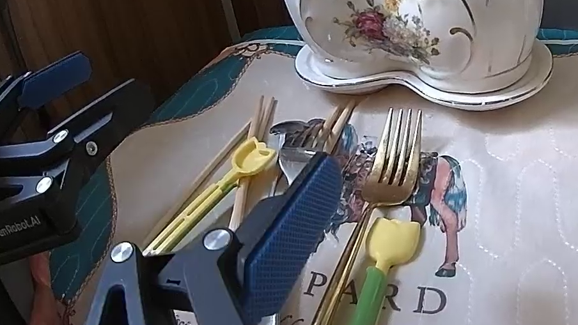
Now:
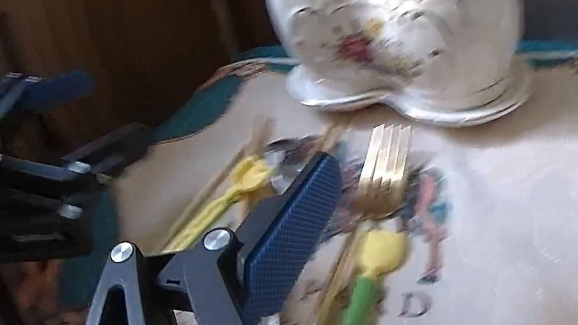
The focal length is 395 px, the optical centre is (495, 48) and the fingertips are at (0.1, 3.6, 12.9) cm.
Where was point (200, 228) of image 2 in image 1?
[198, 214]
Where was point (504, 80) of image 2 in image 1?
[525, 63]
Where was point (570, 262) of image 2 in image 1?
out of view
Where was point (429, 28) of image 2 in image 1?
[449, 4]
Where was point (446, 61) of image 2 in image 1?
[465, 40]
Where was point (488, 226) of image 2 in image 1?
[509, 216]
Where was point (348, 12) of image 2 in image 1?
out of view
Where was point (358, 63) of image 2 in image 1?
[371, 41]
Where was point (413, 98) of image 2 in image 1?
[430, 78]
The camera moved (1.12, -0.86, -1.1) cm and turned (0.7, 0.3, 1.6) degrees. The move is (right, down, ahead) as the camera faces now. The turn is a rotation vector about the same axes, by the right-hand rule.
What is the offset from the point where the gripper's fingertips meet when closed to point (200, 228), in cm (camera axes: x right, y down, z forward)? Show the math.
Same point in image 1: (198, 214)
Lens distortion: too large to triangulate
Depth ≈ 15.5 cm
Right of the camera ≈ -16.3 cm
Down from the camera ≈ 10.0 cm
Offset = (right, down, depth) − fingertips = (-16.3, 10.0, 15.5) − (0.1, 3.6, 12.9) = (-16.4, 6.4, 2.6) cm
Is that point where the fingertips would close? no
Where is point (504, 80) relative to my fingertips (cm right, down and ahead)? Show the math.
Same point in image 1: (525, 63)
Lens distortion: small
With the camera's turn undone = (525, 63) rotated by (-0.7, -0.3, -1.6) degrees = (523, 67)
Shift in x = 523 − 504 = 19 px
Pixels from centre = 523 − 495 = 28 px
Depth = (focal length × move right − pixels from centre × move ahead) / shift = (395 × 1.12 − 28 × (-1.1)) / 19 = (442.4 − (-30.8)) / 19 = 473.2 / 19 = 24.9 cm
Right of the camera = (x − centre x) × depth / focal length = (504 − 495) × 24.9 / 395 = 0.6 cm
Down from the camera = (y − centre y) × depth / focal length = (80 − 48) × 24.9 / 395 = 2.0 cm
Offset = (right, down, depth) − fingertips = (0.6, 2.0, 24.9) − (0.1, 3.6, 12.9) = (0.5, -1.6, 12.0) cm
Is that point where the fingertips would close? no
